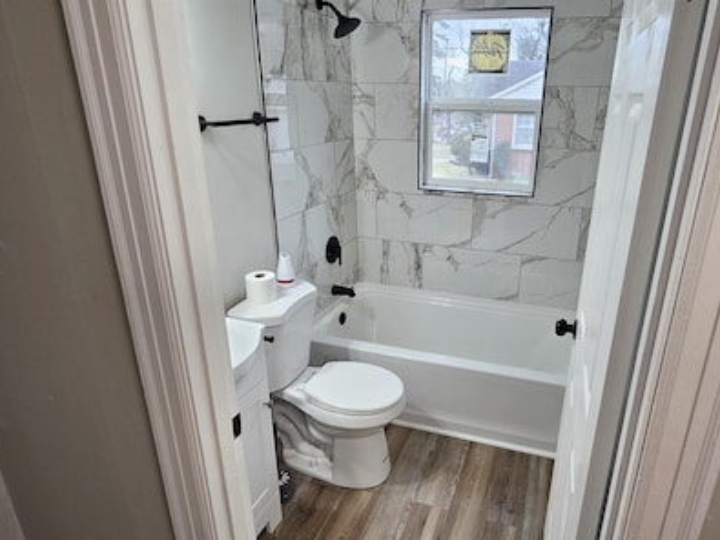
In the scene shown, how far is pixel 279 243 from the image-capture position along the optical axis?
7.44 feet

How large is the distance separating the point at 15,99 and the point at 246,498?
31.9 inches

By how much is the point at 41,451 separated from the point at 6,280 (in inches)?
14.8

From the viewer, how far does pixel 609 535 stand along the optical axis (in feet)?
2.33

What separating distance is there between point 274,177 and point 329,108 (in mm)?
566

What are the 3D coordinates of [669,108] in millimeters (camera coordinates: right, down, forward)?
(385, -200, 559)

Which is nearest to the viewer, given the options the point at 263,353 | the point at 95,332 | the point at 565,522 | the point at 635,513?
the point at 635,513

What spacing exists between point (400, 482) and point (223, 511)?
46.8 inches

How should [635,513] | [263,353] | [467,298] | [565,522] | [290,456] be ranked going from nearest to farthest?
1. [635,513]
2. [565,522]
3. [263,353]
4. [290,456]
5. [467,298]

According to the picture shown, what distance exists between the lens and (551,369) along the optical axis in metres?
2.49

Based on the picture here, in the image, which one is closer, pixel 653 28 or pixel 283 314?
pixel 653 28

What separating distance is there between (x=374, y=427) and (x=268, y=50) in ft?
5.07

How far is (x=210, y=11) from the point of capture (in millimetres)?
1743

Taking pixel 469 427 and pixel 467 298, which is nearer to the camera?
pixel 469 427

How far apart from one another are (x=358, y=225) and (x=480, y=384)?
1.28 meters

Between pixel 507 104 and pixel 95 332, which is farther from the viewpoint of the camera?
pixel 507 104

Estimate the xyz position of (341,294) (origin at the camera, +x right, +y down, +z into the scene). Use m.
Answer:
(-0.08, 0.14, 2.79)

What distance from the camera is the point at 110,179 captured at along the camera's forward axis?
70cm

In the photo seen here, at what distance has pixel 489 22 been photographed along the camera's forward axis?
2.36 meters

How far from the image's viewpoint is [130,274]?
75cm

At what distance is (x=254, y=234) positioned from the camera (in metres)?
2.10

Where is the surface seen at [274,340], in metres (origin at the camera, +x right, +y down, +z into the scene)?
(-0.29, 0.25, 1.81)

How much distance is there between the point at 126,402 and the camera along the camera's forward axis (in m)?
0.88
